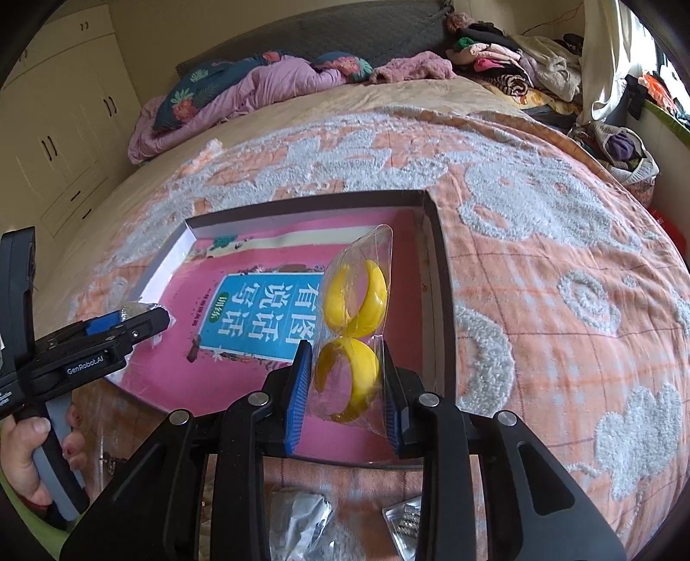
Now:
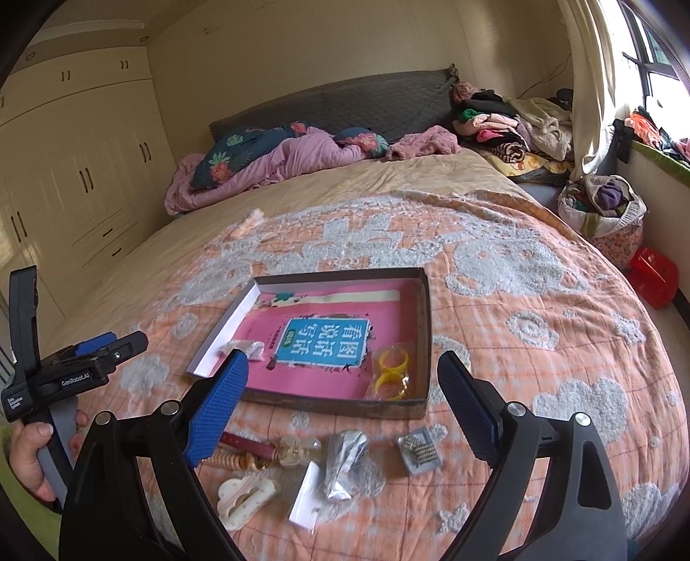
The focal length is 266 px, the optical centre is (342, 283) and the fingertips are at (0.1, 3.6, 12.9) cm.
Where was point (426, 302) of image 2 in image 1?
[434, 245]
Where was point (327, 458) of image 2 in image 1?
[269, 528]
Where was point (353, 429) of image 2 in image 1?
[309, 485]
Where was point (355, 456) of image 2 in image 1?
[312, 540]
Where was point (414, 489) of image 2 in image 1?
out of view
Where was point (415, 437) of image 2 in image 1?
[415, 508]
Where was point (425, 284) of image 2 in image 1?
[432, 214]
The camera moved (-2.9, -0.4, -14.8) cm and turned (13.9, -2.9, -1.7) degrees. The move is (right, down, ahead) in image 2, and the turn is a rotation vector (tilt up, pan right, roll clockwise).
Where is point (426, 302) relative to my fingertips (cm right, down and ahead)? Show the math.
Match in image 1: (434, 245)
Lens distortion: small
With the camera's turn undone = (434, 245) rotated by (-13.9, 2.9, 1.7) degrees = (449, 313)
Disparity in x = 449 − 426 = 23 px
Pixels from centre = 449 − 342 = 107 px
Depth = (focal length × move right − pixels from centre × move ahead) / disparity = (266 × (-2.9) − 107 × (-14.8)) / 23 = (-771.4 − (-1583.6)) / 23 = 812.2 / 23 = 35.3 cm
Right of the camera ≈ 11.5 cm
Down from the camera ≈ 2.7 cm
Offset = (right, down, depth) − fingertips = (11.5, 2.7, 35.3) − (0.1, 3.6, 12.9) = (11.4, -0.9, 22.4) cm
Is that point where the fingertips would close? no
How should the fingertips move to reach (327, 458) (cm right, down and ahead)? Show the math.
Match in image 1: (269, 528)
Lens distortion: too large to triangulate
Depth by eye ≈ 21.3 cm
Right of the camera ≈ -1.5 cm
Down from the camera ≈ 16.7 cm
Offset = (right, down, depth) − fingertips = (-1.5, 16.7, 21.3) − (0.1, 3.6, 12.9) = (-1.6, 13.1, 8.4) cm
Is that point where the fingertips would close? no
